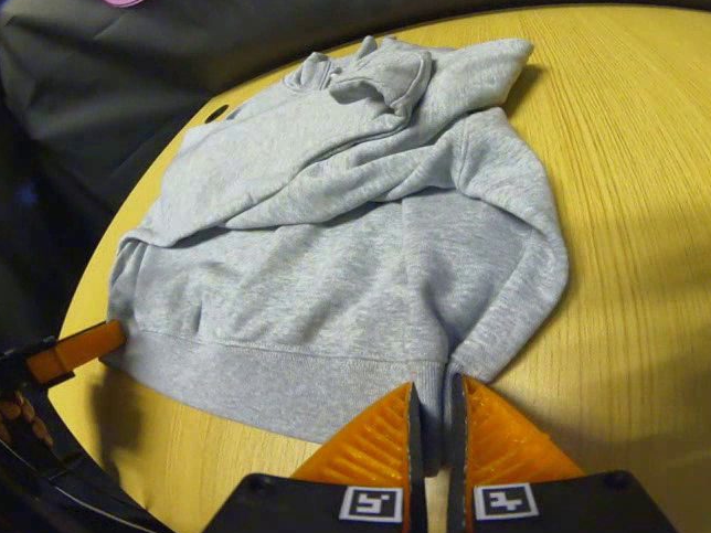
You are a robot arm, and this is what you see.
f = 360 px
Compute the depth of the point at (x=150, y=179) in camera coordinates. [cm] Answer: Estimated at 58.2 cm.
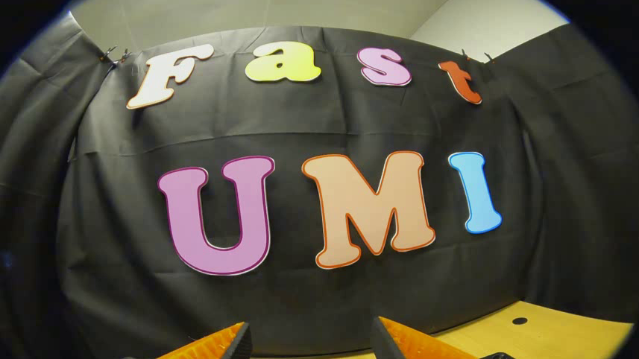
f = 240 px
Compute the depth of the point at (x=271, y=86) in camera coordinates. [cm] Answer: Estimated at 65.2 cm.
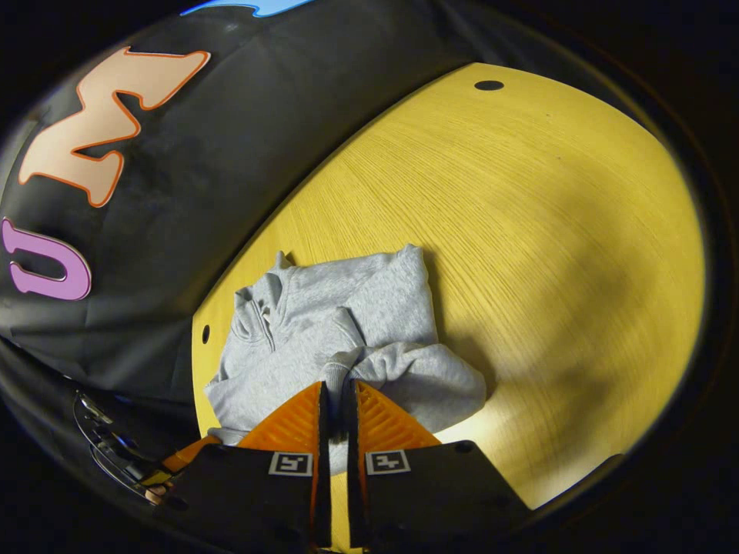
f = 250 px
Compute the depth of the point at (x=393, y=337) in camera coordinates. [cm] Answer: Estimated at 19.4 cm.
